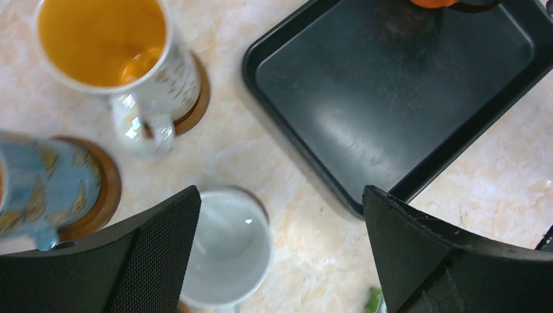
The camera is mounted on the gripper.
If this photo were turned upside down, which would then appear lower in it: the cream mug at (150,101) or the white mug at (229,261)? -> the cream mug
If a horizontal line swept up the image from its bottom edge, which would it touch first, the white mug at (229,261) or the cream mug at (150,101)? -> the white mug
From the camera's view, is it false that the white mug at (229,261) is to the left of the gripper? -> no
